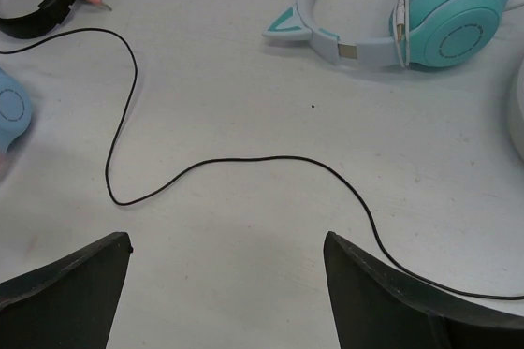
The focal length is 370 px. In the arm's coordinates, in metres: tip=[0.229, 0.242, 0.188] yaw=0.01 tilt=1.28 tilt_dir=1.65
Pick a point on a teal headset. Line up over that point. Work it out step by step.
Teal headset: pixel (458, 7)
Where the gripper would land: (278, 299)
Gap right in the picture ≈ 0.157 m
Gap up in the picture ≈ 0.208 m
Picture right, in the arm's axes = (cos(yaw), sin(yaw)) = (cos(0.01), sin(0.01)) = (1.000, 0.010)
Picture up, in the arm's axes = (-sin(yaw), cos(yaw)) = (-0.010, 1.000)
Move = gap right · picture right + gap up · picture up = 0.157 · (1.000, 0.010) + 0.208 · (-0.010, 1.000) = (0.155, 0.210) m
Goal = tip + move = (0.229, 0.242) + (0.155, 0.210) = (0.384, 0.452) m
Length of the move = √(0.155² + 0.210²) = 0.261 m
Lined up already (within 0.02 m)? 0.261 ≥ 0.02, so no
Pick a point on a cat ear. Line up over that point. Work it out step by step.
Cat ear: pixel (289, 28)
Where the gripper would land: (278, 299)
Gap right in the picture ≈ 0.024 m
Gap up in the picture ≈ 0.257 m
Picture right, in the arm's axes = (cos(yaw), sin(yaw)) = (cos(0.01), sin(0.01)) = (1.000, 0.010)
Picture up, in the arm's axes = (-sin(yaw), cos(yaw)) = (-0.010, 1.000)
Move = gap right · picture right + gap up · picture up = 0.024 · (1.000, 0.010) + 0.257 · (-0.010, 1.000) = (0.021, 0.257) m
Goal = tip + move = (0.229, 0.242) + (0.021, 0.257) = (0.250, 0.499) m
Length of the move = √(0.021² + 0.257²) = 0.258 m
Lined up already (within 0.02 m)? 0.258 ≥ 0.02, so no
